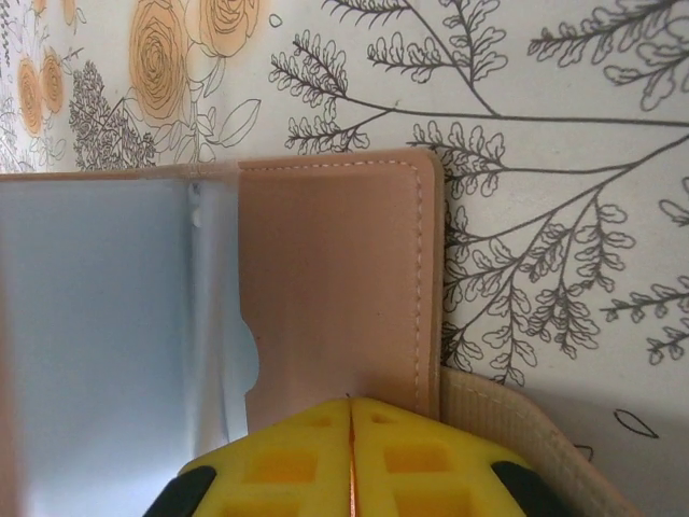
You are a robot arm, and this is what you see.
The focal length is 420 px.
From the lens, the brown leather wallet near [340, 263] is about 0.088m away.
